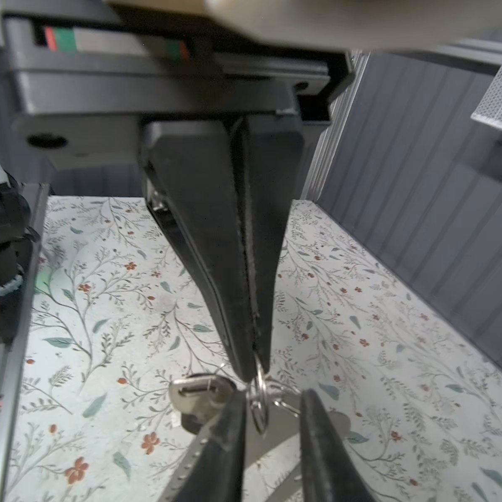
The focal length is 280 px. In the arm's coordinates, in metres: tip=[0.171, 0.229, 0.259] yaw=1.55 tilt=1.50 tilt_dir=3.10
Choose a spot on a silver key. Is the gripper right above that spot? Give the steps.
Silver key: at (198, 391)
Spot straight below the gripper: (271, 405)
Offset right in the image ≈ -0.024 m
Offset up in the image ≈ 0.009 m
Image right, in the arm's axes = (cos(yaw), sin(yaw)) = (cos(1.55), sin(1.55)) = (0.021, 1.000)
Image up, in the arm's axes = (-sin(yaw), cos(yaw)) = (-1.000, 0.021)
Move = offset right · image right + offset up · image up = -0.024 · (0.021, 1.000) + 0.009 · (-1.000, 0.021) = (-0.010, -0.024) m
Target = tip + move = (0.171, 0.229) + (-0.010, -0.024) = (0.161, 0.205) m
Distance to move = √((-0.010)² + (-0.024)²) = 0.026 m
Lined up (within 0.02 m)? 0.026 ≥ 0.02, so no
